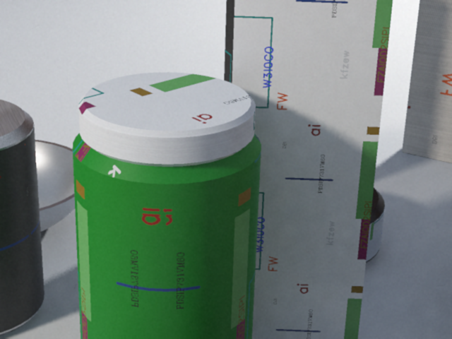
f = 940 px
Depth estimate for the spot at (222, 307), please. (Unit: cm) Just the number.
40
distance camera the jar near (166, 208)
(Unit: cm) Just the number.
37
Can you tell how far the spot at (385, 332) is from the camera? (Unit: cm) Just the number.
50
